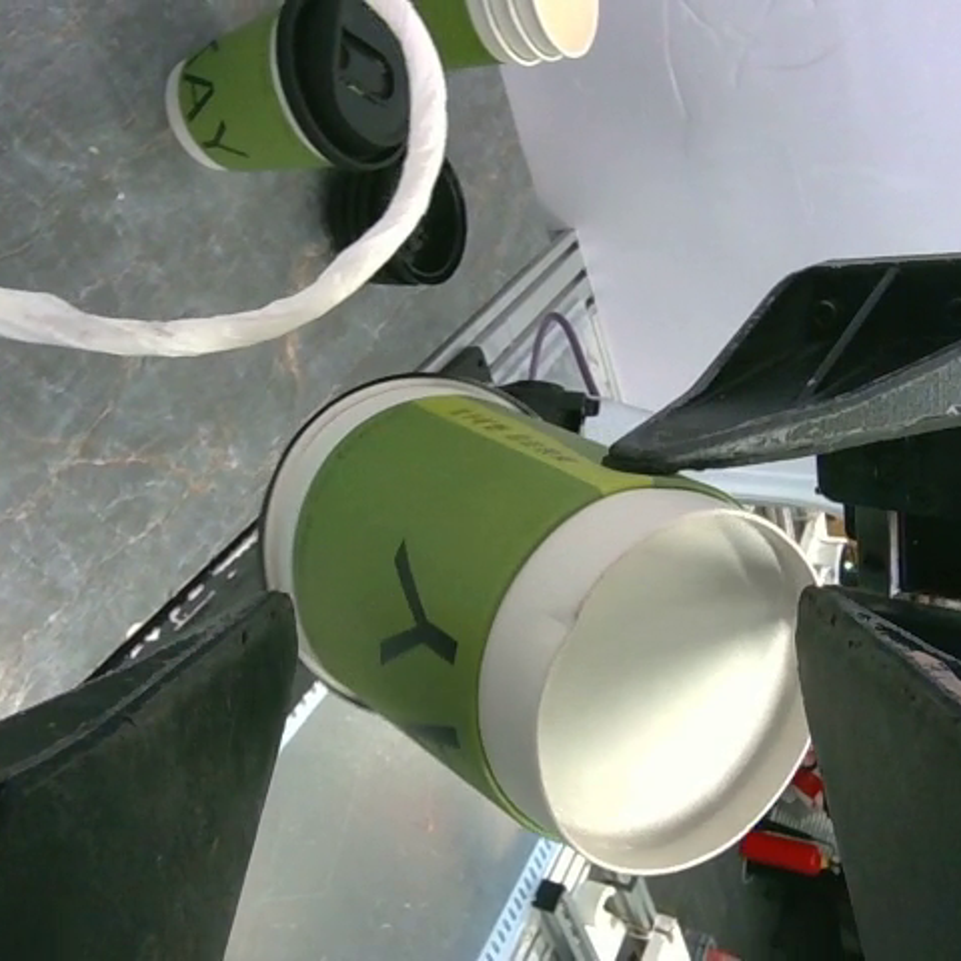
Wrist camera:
Which direction, left or right, is a sideways-moving arm going if it passes over the black lid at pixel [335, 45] before the cup?
Answer:
Right
If the image is covered over from the top downward, is the black lid hidden before the cup?
Answer:
Yes
A bar sliding in from the left side of the image would reach which one last, the black lid or the cup?
Answer:
The cup
Suppose the image is rotated 180 degrees. Which of the cup or the black lid would end up nearer the top edge?
Answer:
The cup
